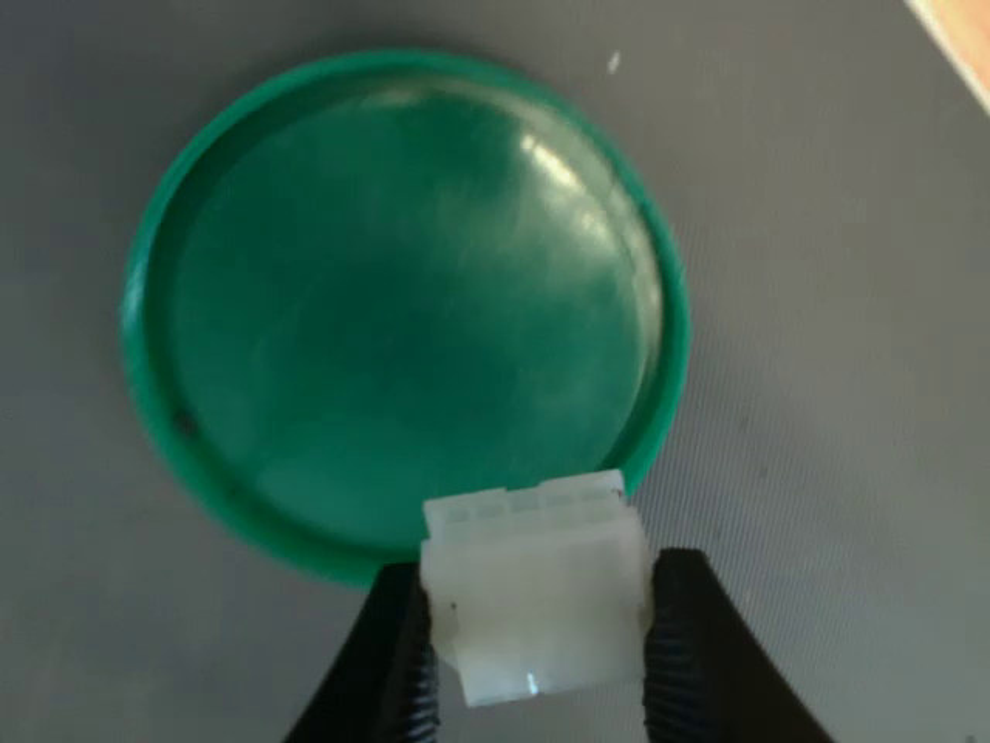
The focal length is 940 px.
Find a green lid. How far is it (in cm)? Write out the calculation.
Position in the image: (404, 310)
Edge pixels: (135, 396), (657, 210)
Size in the image = √((657 − 135)² + (396 − 210)²) = 554 px
Physical size ≈ 9.2 cm
Depth = focal length × physical size / size in the image = 940 × 9.2 / 554 = 15.6 cm
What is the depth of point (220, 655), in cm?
18.0
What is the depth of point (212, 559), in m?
0.172
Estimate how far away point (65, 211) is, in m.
0.148
